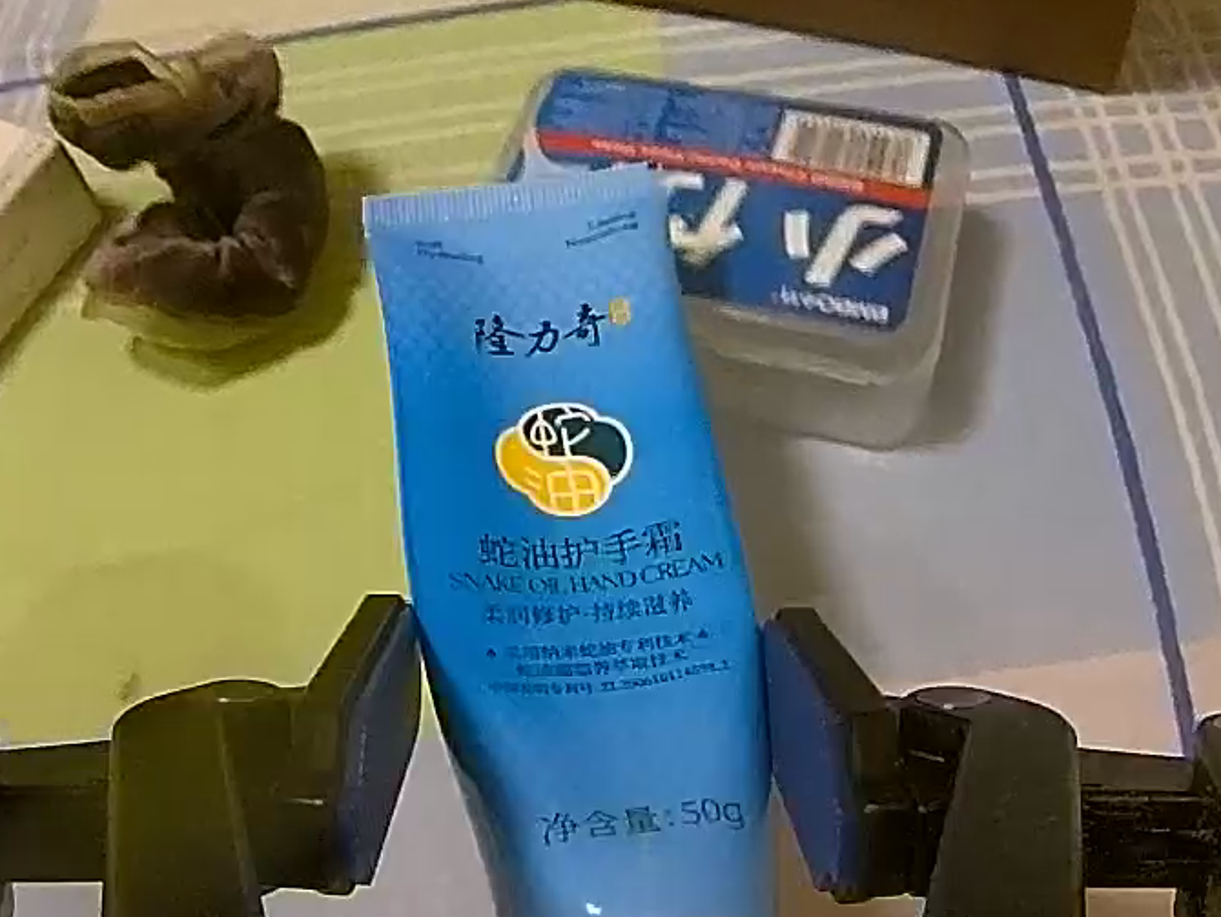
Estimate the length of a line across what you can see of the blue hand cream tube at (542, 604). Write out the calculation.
Real size ≈ 3.2 cm
Edges: (421, 622), (745, 576)
Apparent size = sqrt((745 - 421)^2 + (622 - 576)^2) = 327 px
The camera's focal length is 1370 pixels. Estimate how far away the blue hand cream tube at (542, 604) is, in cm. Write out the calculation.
Depth = focal length * real size / apparent size = 1370 * 3.2 / 327 = 13.4 cm
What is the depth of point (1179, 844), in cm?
8.1
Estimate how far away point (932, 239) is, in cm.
24.2
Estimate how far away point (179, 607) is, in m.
0.254
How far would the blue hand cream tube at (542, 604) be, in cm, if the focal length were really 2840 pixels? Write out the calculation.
Depth = focal length * real size / apparent size = 2840 * 3.2 / 327 = 27.8 cm
